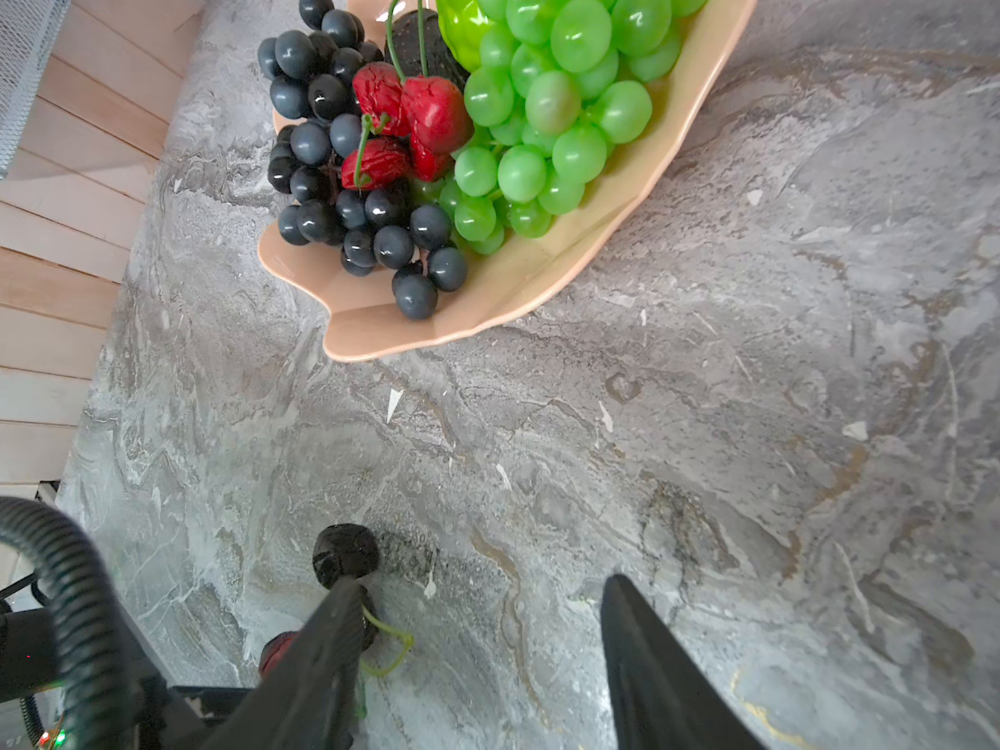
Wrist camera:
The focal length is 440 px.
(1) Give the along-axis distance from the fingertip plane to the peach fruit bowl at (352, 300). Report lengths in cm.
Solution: 14.8 cm ahead.
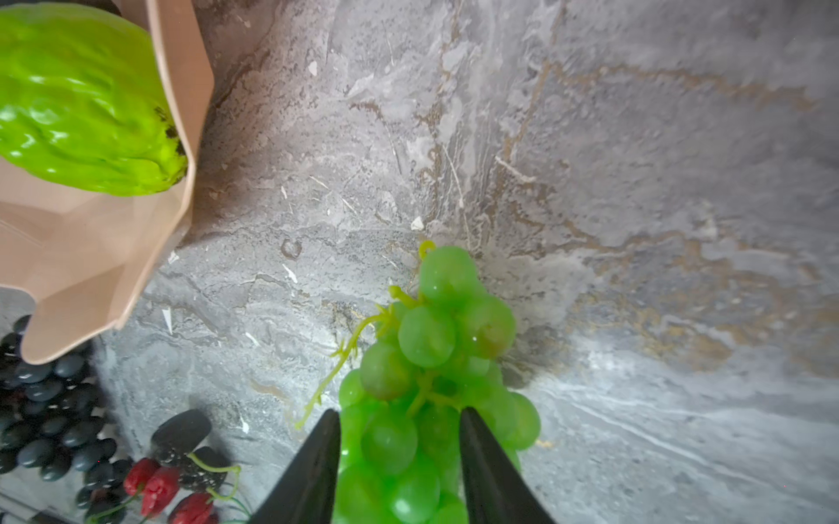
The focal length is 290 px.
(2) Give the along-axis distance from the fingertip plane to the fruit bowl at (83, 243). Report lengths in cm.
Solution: 11.0 cm ahead.
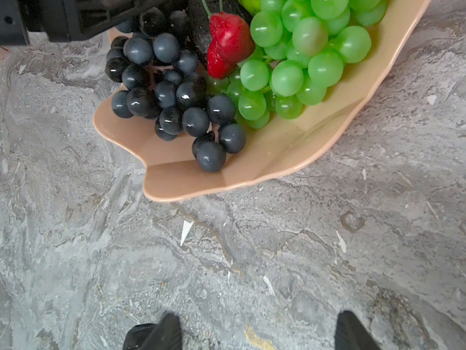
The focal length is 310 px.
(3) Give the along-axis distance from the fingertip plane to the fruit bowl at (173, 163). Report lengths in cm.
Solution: 12.8 cm ahead.
